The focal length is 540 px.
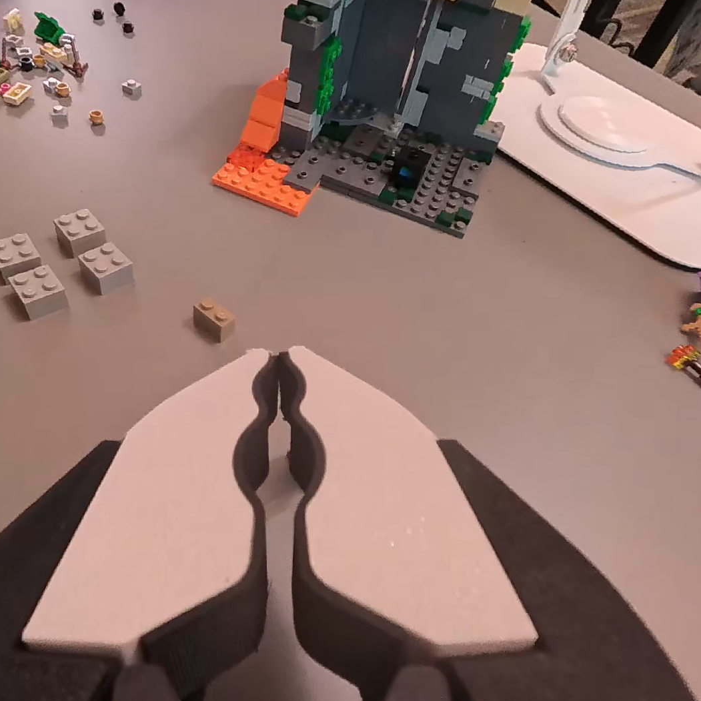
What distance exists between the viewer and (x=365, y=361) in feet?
0.74

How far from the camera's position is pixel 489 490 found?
87mm

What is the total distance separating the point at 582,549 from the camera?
193 mm

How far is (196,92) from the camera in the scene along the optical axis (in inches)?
12.97

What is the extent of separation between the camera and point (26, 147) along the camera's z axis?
26.1 centimetres

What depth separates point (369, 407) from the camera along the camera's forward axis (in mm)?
105

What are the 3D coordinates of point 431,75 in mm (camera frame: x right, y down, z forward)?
(41, -151, 322)

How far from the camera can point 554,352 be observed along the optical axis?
25.4 centimetres

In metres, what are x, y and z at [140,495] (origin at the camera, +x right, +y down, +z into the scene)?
(-0.033, 0.023, 0.079)

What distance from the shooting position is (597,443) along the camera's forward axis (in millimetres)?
226

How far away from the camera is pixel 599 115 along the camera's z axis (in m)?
0.39

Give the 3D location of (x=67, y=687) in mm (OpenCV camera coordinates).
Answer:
(-31, 37, 53)
